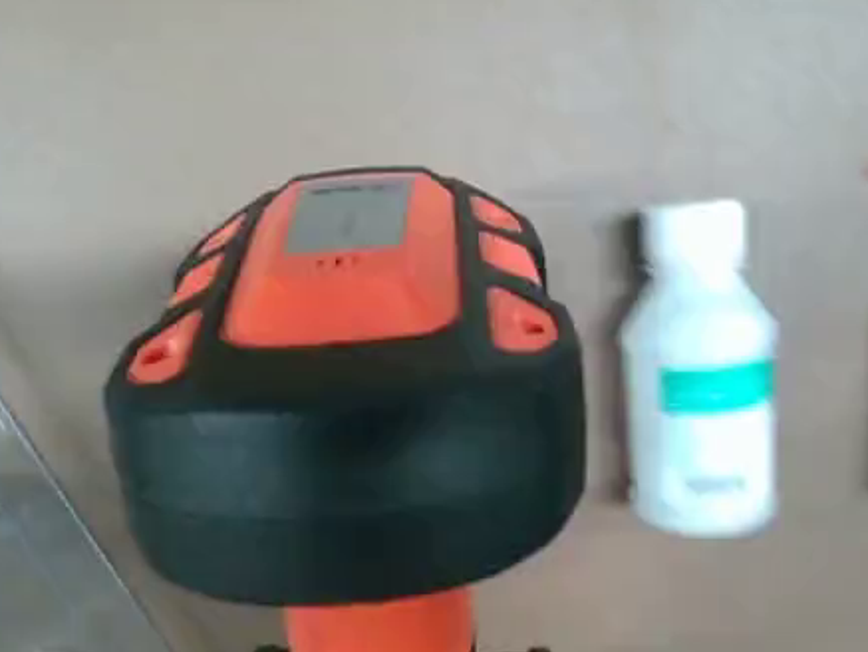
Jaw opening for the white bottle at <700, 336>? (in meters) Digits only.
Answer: 0.044
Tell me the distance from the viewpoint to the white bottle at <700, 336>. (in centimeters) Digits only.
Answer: 22.5
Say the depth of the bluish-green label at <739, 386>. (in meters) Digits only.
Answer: 0.222
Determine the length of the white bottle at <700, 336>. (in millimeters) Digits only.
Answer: 100
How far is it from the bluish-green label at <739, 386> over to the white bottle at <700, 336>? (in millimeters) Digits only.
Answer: 18
